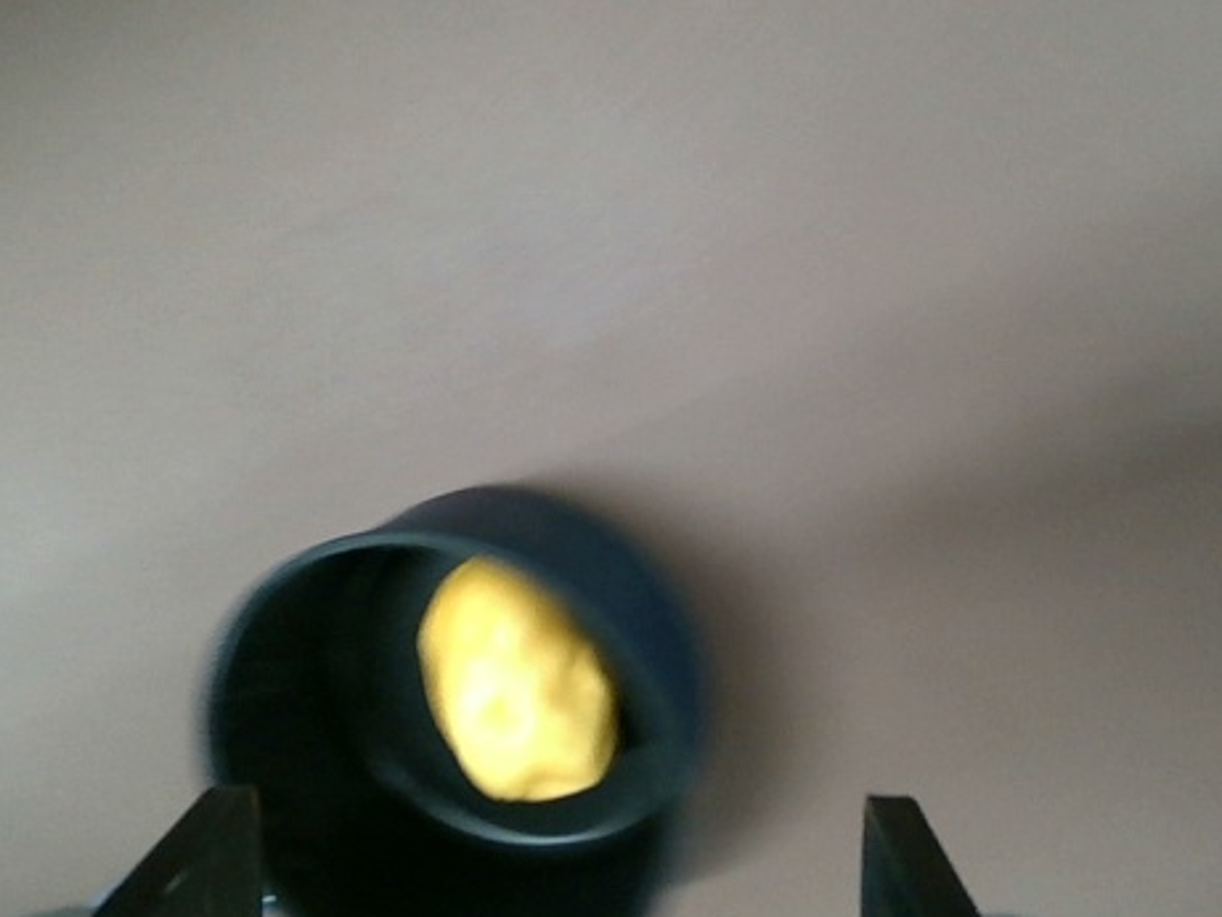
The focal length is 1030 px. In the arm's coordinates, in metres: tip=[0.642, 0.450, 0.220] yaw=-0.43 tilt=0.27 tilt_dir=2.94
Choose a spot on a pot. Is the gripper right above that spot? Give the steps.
Pot: at (353, 860)
Spot straight below the gripper: (757, 504)
Offset right in the picture ≈ -0.141 m
Offset up in the picture ≈ -0.131 m
Picture right, in the arm's axes = (cos(yaw), sin(yaw)) = (cos(-0.43), sin(-0.43)) = (0.909, -0.417)
Picture up, in the arm's axes = (-sin(yaw), cos(yaw)) = (0.417, 0.909)
Move = offset right * picture right + offset up * picture up = -0.141 * (0.909, -0.417) + (-0.131) * (0.417, 0.909) = (-0.183, -0.060) m
Goal = tip + move = (0.642, 0.450) + (-0.183, -0.060) = (0.459, 0.390) m
Length of the move = sqrt((-0.183)^2 + (-0.060)^2) = 0.193 m
Lined up (within 0.02 m)? 0.193 >= 0.02, so no
